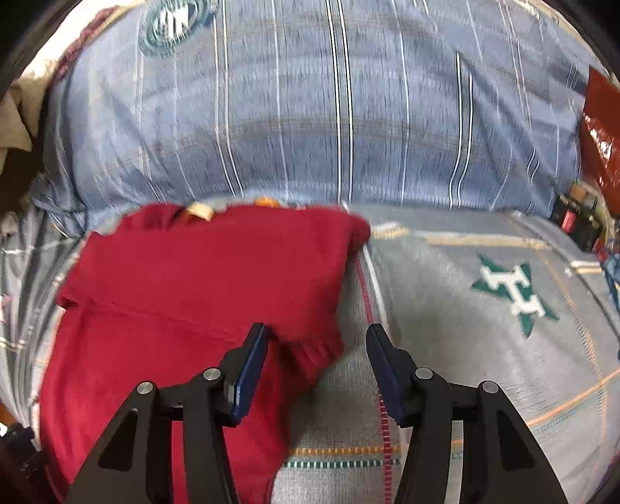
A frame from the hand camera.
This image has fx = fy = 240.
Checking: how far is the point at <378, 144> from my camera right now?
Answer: About 0.252 m.
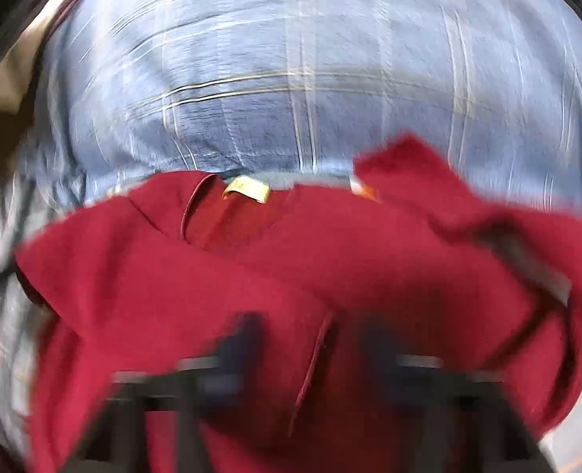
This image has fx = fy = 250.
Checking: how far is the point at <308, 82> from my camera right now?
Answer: About 0.196 m.
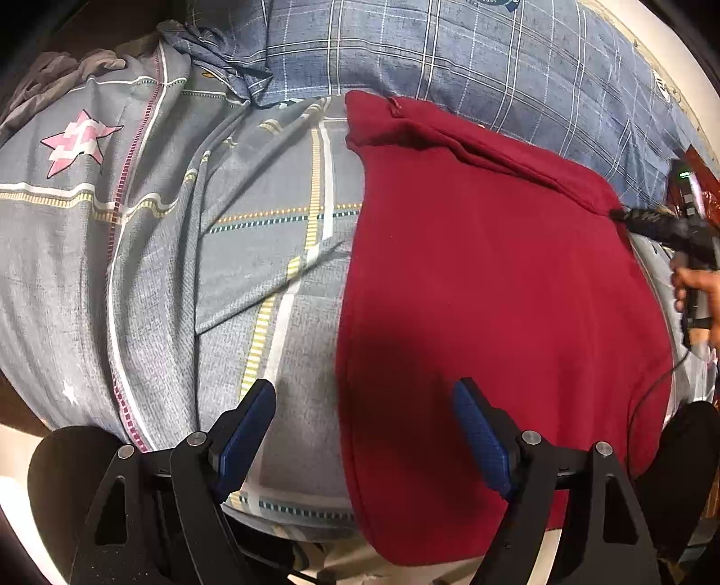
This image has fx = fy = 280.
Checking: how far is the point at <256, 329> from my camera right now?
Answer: About 0.150 m.
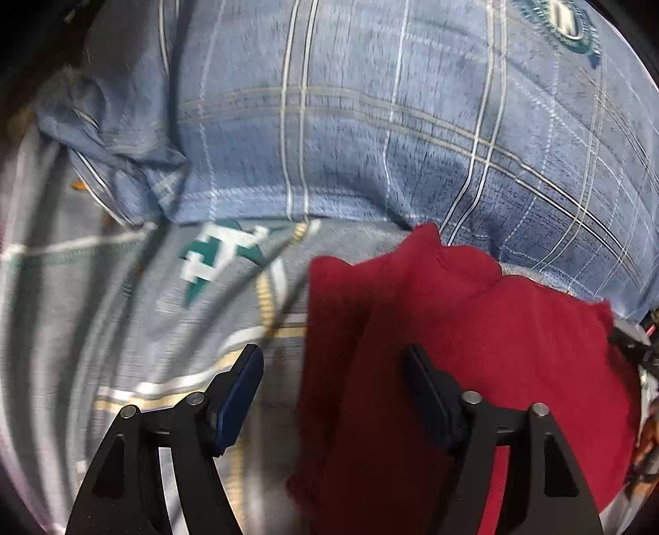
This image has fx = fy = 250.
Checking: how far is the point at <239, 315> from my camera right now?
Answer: About 0.142 m.
